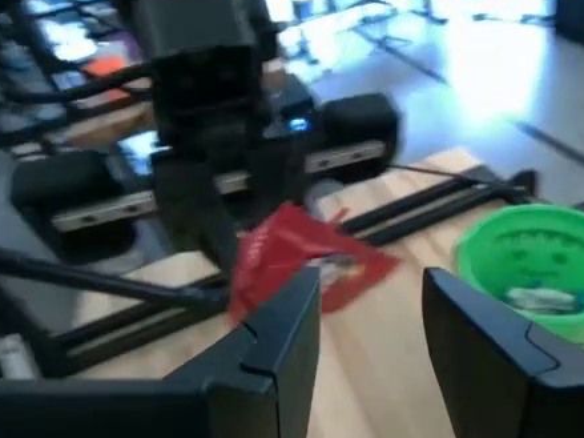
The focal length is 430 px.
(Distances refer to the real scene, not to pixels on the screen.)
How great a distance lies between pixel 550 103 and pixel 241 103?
277.5cm

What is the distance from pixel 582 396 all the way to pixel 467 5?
4.532 meters

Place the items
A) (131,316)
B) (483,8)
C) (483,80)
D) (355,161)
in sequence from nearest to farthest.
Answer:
(355,161) → (131,316) → (483,80) → (483,8)

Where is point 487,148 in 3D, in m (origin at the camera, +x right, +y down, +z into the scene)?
(1.051, -0.381, 2.228)

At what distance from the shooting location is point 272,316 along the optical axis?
0.080 m

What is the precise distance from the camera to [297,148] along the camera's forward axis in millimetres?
218

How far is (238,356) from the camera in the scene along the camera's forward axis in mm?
66

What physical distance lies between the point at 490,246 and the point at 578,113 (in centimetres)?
232.2

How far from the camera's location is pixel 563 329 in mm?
355

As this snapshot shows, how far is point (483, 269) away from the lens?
498 mm

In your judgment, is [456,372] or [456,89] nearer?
[456,372]

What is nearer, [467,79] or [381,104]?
[381,104]

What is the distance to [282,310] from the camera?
0.082m

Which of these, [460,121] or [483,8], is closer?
[460,121]

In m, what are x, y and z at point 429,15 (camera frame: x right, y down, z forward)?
(1.263, -1.882, 3.867)

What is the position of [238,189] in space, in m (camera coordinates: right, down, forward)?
(-0.026, -0.015, 0.226)

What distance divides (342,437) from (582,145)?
2190mm

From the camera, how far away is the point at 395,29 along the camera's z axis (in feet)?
12.129

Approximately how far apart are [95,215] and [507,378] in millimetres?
199

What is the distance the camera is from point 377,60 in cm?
343.4

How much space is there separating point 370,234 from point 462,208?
0.156 metres

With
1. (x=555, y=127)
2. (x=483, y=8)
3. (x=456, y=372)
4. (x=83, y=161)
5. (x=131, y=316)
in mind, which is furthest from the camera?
(x=483, y=8)

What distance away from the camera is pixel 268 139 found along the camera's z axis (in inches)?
8.84
